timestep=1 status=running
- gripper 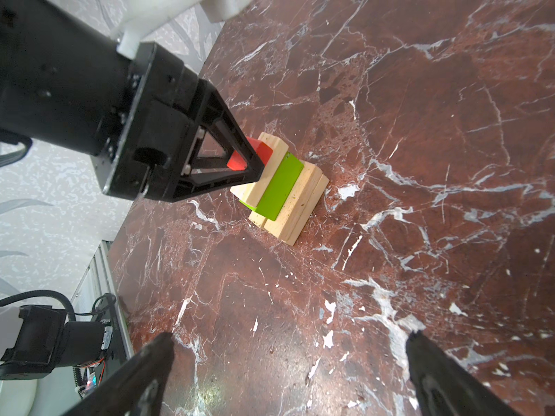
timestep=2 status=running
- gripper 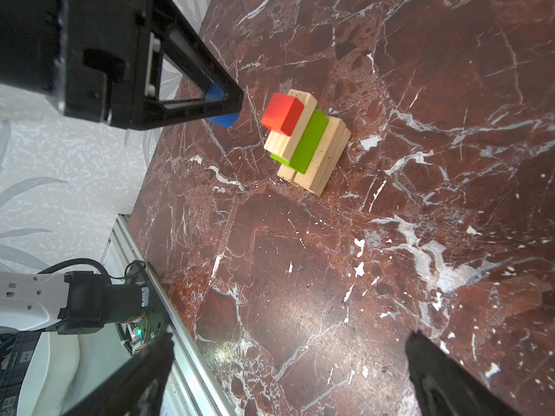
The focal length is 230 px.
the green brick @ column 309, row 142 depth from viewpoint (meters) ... 0.239
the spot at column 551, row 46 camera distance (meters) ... 0.167
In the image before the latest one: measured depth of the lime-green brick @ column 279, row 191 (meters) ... 0.221
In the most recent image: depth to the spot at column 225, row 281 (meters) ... 0.345
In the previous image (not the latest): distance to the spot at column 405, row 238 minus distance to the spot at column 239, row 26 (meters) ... -0.369
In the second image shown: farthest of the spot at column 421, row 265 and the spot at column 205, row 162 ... spot at column 205, row 162
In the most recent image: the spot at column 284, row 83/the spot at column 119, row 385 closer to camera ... spot at column 119, row 385
